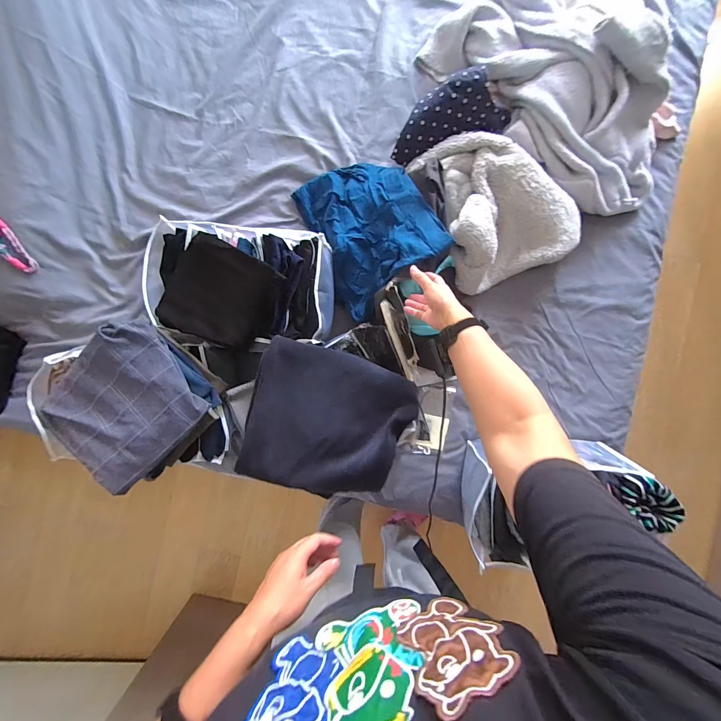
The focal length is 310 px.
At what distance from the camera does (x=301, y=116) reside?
2.897 ft

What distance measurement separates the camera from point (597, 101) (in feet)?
2.59

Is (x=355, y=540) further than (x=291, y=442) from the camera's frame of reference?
Yes

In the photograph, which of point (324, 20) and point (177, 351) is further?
point (324, 20)

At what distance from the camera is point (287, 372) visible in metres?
0.56

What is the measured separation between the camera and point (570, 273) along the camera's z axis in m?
0.88

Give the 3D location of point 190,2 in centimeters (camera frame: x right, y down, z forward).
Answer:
(-49.5, -104.0, 90.9)

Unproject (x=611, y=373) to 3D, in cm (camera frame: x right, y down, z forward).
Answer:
(71.1, 3.6, 88.4)

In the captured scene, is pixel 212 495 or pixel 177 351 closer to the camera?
pixel 177 351

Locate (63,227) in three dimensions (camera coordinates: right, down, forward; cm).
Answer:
(-79.0, -35.3, 83.2)

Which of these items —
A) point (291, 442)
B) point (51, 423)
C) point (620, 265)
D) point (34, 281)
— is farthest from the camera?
point (620, 265)

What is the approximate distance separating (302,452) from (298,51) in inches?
43.96

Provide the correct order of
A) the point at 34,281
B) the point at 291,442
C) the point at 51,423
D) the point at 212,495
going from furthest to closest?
the point at 212,495 → the point at 34,281 → the point at 51,423 → the point at 291,442

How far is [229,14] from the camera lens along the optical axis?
0.92m

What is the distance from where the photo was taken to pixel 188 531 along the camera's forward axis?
138.6 cm

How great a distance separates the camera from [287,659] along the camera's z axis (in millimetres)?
281

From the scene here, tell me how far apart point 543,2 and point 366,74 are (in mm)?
491

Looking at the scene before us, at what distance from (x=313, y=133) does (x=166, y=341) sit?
700 millimetres

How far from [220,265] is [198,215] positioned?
1.152 ft

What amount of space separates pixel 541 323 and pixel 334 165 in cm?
72.7

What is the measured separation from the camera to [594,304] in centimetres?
88.0

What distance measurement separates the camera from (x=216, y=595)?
1.38m

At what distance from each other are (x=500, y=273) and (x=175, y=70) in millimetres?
1087
